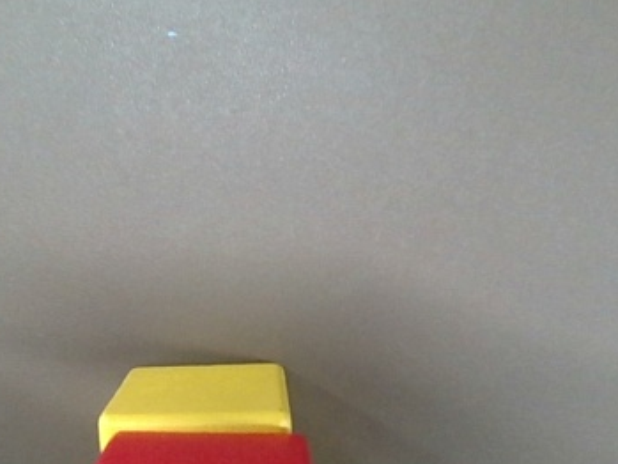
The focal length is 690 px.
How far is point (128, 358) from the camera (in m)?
0.223
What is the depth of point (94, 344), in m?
0.222
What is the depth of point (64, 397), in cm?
22.6
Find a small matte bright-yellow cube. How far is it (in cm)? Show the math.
Pixel: (238, 397)
Opposite edges: (105, 409), (285, 394)
Apparent size = sqrt((285 - 105)^2 + (409 - 394)^2) = 181 px
Real size ≈ 5.0 cm
Distance = focal length * real size / apparent size = 690 * 5.0 / 181 = 19.1 cm
